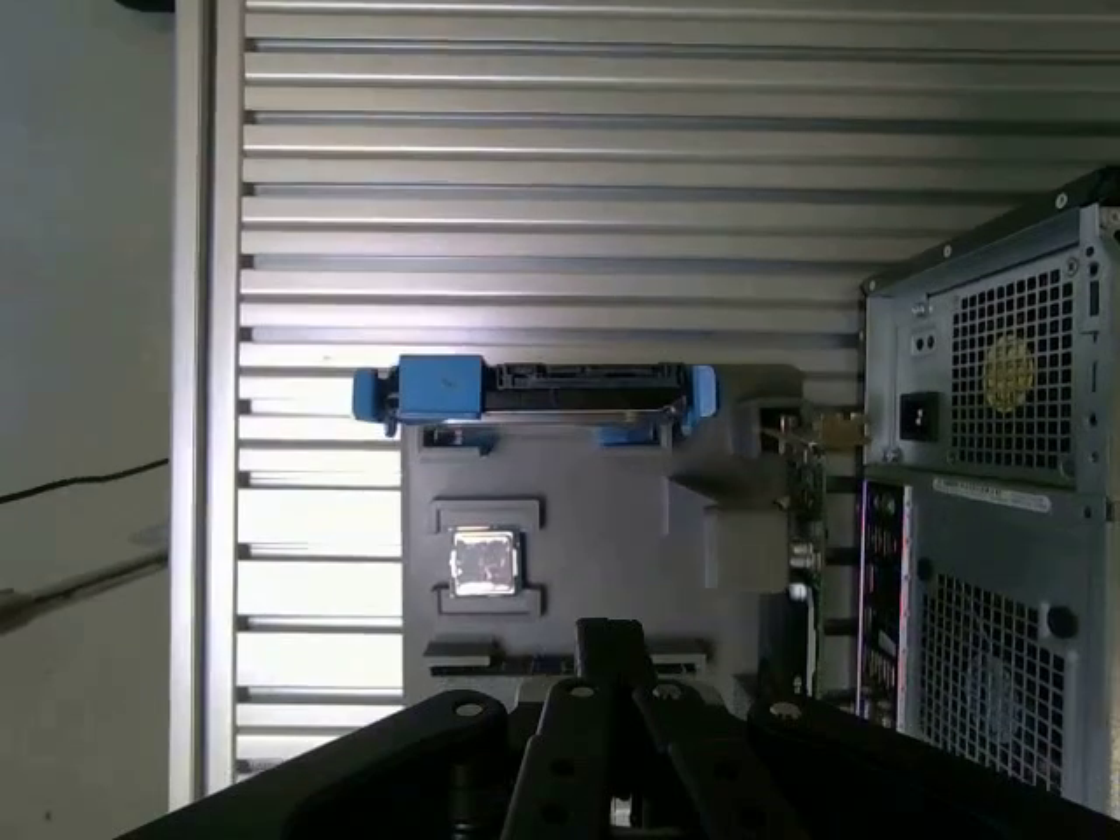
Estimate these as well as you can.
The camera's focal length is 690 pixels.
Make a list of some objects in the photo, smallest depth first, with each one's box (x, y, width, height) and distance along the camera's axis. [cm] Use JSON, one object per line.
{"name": "metal computer case", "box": [859, 170, 261, 646], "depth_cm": 26.1}
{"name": "silver CPU chip", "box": [450, 528, 70, 69], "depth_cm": 35.8}

